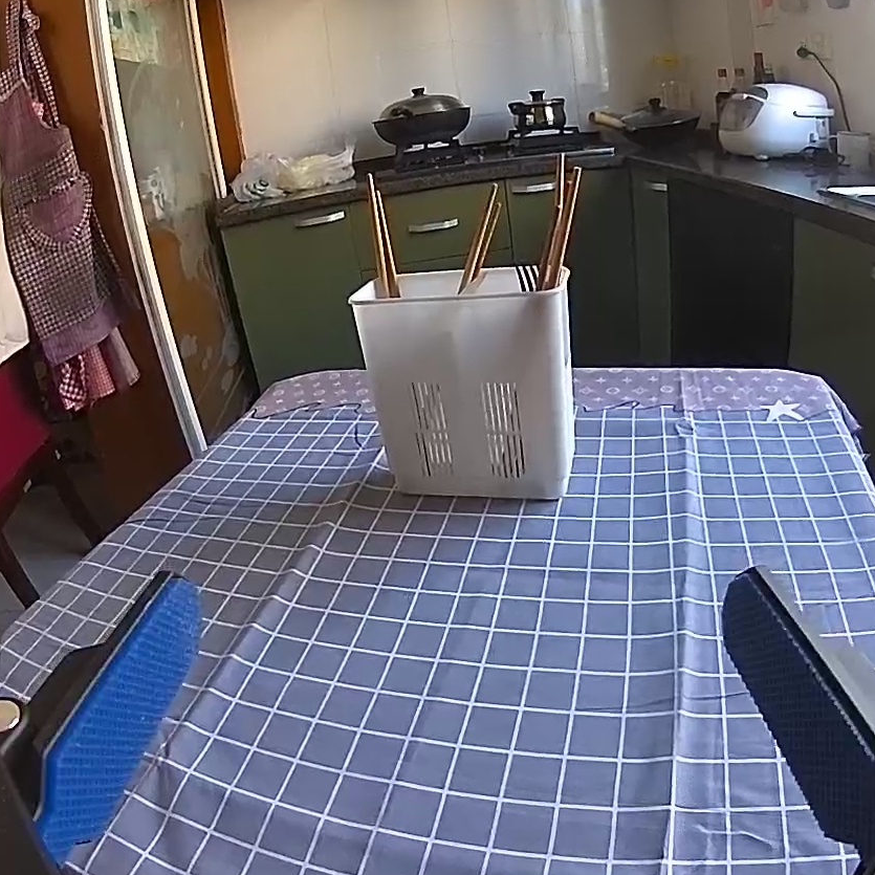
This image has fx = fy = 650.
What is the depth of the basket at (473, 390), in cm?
45.4
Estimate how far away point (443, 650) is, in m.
0.346
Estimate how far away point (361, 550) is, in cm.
44.0
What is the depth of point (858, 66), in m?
1.330
